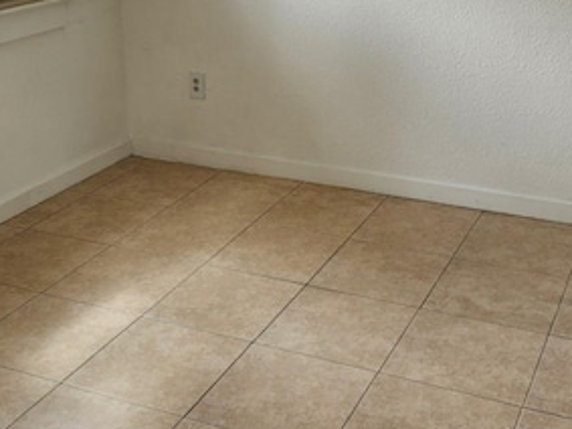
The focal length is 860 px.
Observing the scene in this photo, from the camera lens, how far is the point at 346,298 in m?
2.89

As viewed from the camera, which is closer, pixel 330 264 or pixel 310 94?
pixel 330 264

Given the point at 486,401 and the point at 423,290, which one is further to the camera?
the point at 423,290

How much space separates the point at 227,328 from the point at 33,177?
1.37 meters

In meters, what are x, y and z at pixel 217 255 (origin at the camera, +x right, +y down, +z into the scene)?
(-0.26, 0.15, 3.20)

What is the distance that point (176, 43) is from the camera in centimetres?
390

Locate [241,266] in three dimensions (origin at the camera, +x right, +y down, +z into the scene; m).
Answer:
(-0.16, 0.18, 3.12)

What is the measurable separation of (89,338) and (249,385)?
1.85 feet

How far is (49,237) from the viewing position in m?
3.36

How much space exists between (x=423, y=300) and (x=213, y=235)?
915 millimetres

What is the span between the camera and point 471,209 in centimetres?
355

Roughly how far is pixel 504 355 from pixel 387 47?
1436 millimetres

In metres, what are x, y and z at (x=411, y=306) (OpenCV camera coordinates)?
(0.41, 0.30, 2.83)

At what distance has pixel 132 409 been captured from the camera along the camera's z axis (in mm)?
2341

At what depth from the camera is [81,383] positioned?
245cm

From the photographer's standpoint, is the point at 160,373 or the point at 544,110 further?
the point at 544,110

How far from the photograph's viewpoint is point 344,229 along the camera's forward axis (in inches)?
134

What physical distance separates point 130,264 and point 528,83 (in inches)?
65.1

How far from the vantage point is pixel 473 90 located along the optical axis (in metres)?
3.38

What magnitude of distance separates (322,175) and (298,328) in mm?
1239

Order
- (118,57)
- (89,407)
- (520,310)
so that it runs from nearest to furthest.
(89,407)
(520,310)
(118,57)

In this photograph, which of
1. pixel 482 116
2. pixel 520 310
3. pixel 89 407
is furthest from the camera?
pixel 482 116

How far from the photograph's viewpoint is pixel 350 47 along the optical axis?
3535mm
